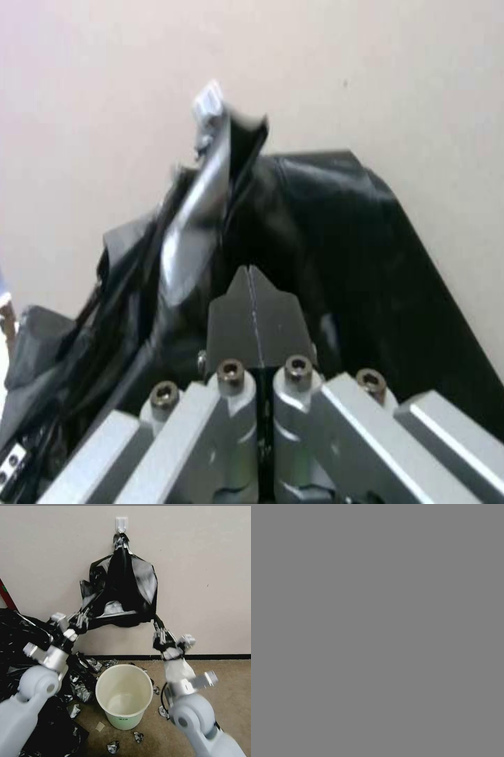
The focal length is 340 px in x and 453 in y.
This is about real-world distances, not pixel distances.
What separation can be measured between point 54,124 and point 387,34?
23.21 inches

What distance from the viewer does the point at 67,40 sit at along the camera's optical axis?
60.2cm

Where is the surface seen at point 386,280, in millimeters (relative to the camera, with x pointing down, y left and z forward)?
(23, -141, 373)

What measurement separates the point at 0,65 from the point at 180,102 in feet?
1.589

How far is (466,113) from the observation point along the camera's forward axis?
1.254 feet

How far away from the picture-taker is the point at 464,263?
1.291 feet

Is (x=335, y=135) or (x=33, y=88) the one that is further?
(x=33, y=88)

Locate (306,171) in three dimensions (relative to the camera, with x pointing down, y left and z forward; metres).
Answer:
(-0.070, -0.063, 0.403)

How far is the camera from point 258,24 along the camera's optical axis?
0.449 m

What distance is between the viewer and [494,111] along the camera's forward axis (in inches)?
14.71

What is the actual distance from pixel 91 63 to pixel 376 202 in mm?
514

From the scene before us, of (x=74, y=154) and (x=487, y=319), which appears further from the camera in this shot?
(x=74, y=154)

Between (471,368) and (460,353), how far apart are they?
0.015 metres

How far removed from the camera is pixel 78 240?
2.016 ft

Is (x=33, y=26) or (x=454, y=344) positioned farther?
(x=33, y=26)

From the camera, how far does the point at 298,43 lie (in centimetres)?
43.4

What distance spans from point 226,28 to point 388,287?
32.8cm

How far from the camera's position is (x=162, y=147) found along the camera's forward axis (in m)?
0.523

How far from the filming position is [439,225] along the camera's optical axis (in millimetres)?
399

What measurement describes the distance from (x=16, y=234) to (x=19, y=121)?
0.181 meters

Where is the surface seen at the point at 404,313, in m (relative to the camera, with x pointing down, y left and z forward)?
(0.049, -0.159, 0.369)
